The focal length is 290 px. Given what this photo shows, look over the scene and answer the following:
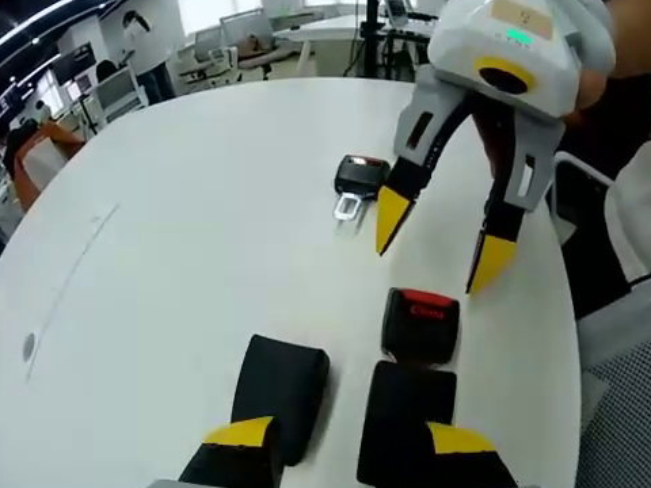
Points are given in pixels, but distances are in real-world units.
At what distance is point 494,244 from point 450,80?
0.10 meters

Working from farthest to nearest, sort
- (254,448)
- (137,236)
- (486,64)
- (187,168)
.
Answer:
(187,168) → (137,236) → (486,64) → (254,448)

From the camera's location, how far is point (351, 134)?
35.6cm

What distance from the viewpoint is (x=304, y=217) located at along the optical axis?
0.855 feet

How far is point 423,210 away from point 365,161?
7.5cm

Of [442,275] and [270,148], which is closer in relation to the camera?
[442,275]

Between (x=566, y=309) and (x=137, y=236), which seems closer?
(x=566, y=309)

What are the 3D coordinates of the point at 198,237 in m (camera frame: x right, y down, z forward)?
(-0.122, -0.009, 0.259)

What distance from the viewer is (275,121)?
0.40m

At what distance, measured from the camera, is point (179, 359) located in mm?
181

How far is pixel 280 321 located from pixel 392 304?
8.0 centimetres

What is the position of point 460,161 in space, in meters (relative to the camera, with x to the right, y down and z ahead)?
(0.160, -0.104, 0.310)

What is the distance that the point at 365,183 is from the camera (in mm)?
264

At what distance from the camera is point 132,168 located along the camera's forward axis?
0.38 metres

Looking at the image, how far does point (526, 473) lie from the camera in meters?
0.10

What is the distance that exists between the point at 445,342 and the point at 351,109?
376 millimetres

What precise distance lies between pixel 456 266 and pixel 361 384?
0.12 m

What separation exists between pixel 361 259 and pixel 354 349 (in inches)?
2.91

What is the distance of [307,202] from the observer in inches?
10.79

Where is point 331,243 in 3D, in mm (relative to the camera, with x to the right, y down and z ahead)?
(5, -1, 239)

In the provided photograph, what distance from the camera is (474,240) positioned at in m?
0.23

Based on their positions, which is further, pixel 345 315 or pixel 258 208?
pixel 258 208

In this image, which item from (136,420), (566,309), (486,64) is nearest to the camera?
(486,64)
